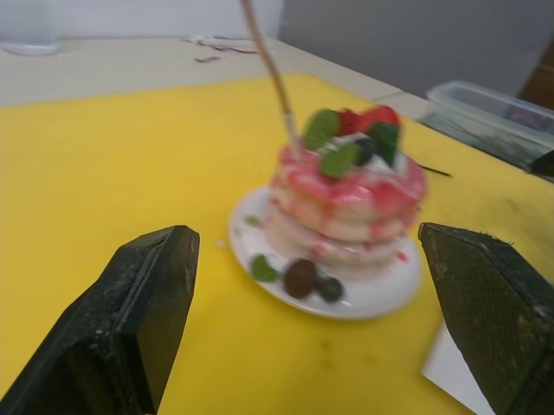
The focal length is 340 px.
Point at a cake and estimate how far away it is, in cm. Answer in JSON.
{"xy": [347, 190], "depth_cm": 15.8}
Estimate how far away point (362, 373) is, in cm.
15.5
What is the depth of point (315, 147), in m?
0.172
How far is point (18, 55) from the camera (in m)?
0.443
